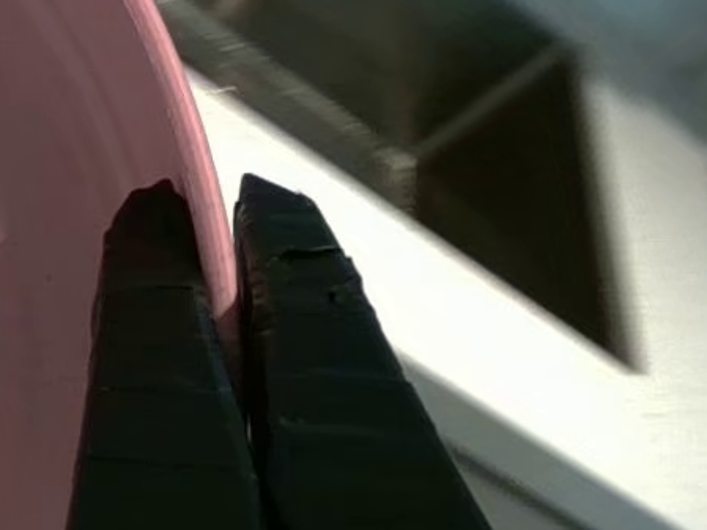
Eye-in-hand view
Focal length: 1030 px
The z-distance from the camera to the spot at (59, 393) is 0.14 m.
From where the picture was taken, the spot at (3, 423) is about 0.14 m away.
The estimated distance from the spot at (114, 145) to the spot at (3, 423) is 0.04 m.
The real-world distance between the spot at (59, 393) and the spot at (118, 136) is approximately 0.04 m.
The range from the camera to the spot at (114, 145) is 0.12 m.
